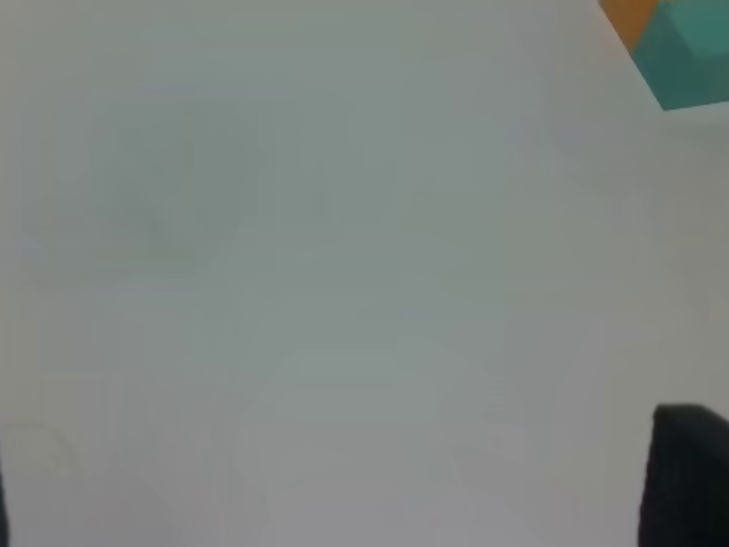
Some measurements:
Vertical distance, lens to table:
343 mm
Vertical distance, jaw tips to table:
227 mm
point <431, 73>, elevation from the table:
0 mm
